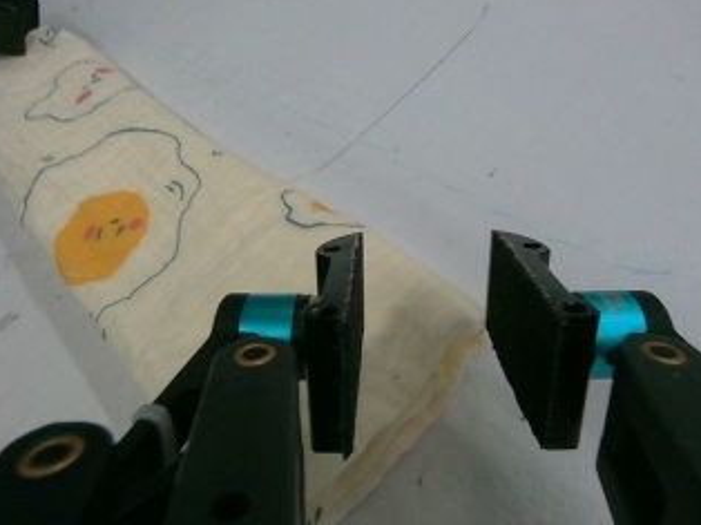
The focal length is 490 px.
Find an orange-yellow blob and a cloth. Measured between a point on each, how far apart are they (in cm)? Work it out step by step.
Orange-yellow blob: at (99, 237), depth: about 15.3 cm
Cloth: at (168, 228), depth: about 14.9 cm
Difference in the image plane: about 2.4 cm
Depth difference = 15.3 - 14.9 = 0.4 cm
Total distance = sqrt(difference in the image plane^2 + depth difference^2) = sqrt(2.4^2 + 0.4^2) = 2.4 cm
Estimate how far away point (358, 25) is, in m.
0.236
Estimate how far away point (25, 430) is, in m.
0.151
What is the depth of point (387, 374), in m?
0.107
